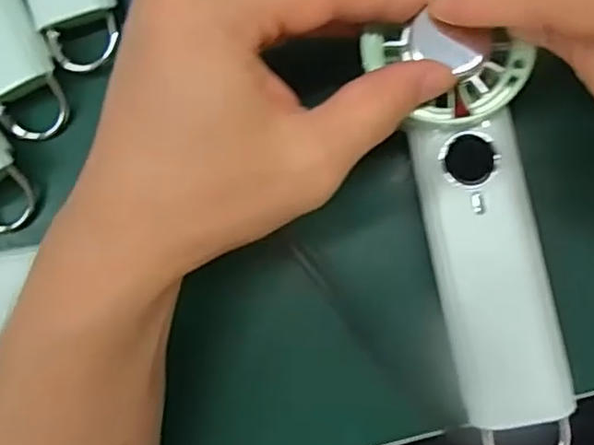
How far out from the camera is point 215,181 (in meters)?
0.182

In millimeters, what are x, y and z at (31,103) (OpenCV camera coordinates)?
(-129, -60, 314)

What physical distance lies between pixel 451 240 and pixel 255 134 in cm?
9.8

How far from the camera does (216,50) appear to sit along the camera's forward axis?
0.581ft

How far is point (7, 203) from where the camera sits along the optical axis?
320 millimetres

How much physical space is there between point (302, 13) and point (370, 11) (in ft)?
0.092

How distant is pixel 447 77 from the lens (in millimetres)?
218

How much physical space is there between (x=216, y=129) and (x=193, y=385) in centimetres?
17.1

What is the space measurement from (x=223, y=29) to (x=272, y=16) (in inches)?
0.68

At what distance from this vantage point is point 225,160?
18.2cm

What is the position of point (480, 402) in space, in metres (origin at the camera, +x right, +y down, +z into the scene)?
(0.069, 0.065, 0.245)

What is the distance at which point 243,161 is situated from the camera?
0.600 feet

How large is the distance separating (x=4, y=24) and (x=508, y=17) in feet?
0.742

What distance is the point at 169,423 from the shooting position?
0.306 meters

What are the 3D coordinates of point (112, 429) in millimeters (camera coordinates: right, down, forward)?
(-62, 69, 232)

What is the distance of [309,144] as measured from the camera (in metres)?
0.191

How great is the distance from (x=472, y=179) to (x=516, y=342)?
0.063m

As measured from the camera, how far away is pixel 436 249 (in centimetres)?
24.9
